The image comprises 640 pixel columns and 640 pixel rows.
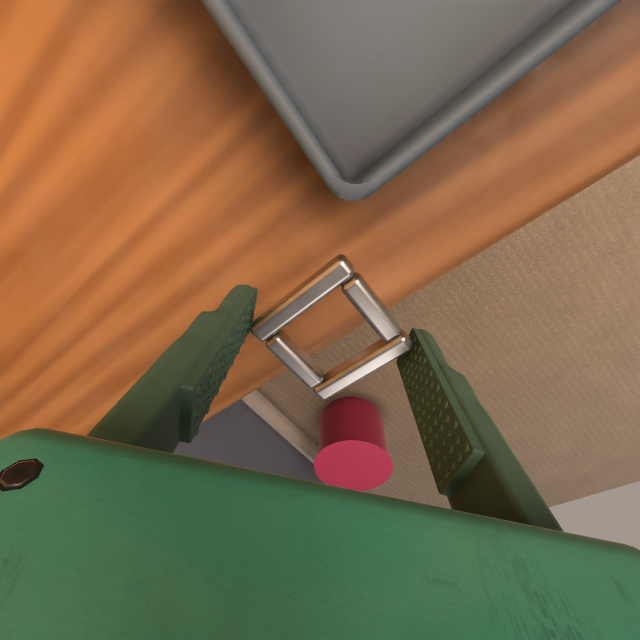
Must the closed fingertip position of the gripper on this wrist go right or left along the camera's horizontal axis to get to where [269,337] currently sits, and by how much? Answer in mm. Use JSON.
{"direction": "left", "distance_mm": 29}

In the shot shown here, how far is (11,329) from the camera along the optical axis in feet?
0.698

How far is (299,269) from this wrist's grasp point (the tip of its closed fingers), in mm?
50

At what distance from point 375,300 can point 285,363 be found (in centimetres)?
5.2

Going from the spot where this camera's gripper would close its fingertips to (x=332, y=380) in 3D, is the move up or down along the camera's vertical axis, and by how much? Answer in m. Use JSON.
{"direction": "down", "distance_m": 0.028}

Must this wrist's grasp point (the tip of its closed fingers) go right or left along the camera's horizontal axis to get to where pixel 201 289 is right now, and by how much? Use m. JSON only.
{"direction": "left", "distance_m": 0.084}

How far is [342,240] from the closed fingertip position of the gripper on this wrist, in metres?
0.054

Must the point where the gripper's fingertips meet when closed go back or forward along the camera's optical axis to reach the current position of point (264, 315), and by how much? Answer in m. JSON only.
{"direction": "back", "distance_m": 0.020}

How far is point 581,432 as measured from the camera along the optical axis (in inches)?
52.70

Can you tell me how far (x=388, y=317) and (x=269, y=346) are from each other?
0.181ft

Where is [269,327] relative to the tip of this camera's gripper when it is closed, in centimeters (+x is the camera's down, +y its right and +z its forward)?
(0.2, -2.8, -2.0)

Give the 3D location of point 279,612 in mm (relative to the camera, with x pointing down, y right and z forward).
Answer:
(32, -4, 31)

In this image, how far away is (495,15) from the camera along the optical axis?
0.384ft

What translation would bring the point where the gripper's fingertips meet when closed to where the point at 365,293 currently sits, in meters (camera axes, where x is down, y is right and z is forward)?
(-0.012, 0.013, -0.029)

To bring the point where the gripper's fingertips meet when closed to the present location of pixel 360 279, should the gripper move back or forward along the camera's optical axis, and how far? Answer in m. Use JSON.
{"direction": "back", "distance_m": 0.031}

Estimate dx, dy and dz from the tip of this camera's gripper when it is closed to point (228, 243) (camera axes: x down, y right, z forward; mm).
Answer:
(-48, -62, 27)

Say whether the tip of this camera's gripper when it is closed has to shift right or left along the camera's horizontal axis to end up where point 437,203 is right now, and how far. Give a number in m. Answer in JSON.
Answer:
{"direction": "right", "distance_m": 0.059}

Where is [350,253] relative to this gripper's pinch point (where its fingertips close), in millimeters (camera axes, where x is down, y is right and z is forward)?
(-41, 13, 26)

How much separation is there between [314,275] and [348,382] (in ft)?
0.183

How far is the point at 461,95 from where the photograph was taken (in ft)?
0.369
